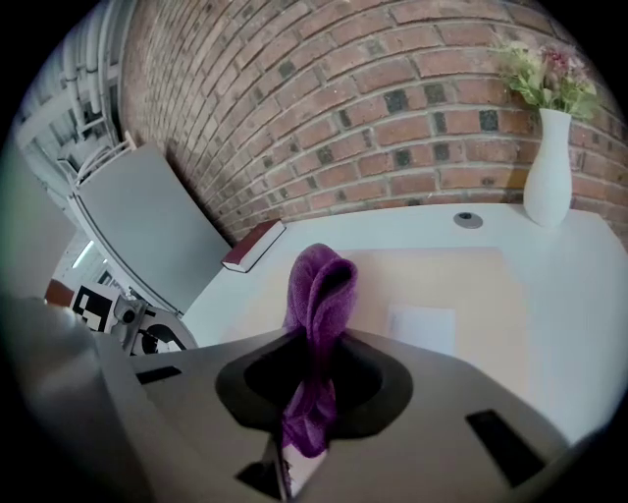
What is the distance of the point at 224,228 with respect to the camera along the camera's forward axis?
3.023 feet

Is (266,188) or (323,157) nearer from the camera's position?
(323,157)

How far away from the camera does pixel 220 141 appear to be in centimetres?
42.4

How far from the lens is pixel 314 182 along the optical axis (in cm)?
41.2

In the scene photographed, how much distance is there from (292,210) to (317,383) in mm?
519

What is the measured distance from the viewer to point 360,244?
306 mm

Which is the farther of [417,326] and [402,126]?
[402,126]

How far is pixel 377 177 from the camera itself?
0.325 metres

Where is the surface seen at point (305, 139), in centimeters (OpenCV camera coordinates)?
(-2.4, -29.7, 32.7)

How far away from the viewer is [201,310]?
15.73 inches

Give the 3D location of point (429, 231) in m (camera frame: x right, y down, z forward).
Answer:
(0.220, -0.043, 0.242)

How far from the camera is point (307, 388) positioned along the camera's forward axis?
90 mm

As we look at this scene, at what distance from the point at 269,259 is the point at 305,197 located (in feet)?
0.756

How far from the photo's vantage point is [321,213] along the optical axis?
0.486 meters

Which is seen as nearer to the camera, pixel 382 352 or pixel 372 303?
pixel 382 352

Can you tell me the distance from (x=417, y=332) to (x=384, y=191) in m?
0.326

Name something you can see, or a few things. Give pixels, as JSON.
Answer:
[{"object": "board", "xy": [461, 296]}, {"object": "cloth", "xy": [316, 325]}, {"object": "brick wall", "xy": [392, 109]}]

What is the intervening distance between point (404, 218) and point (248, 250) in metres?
0.437
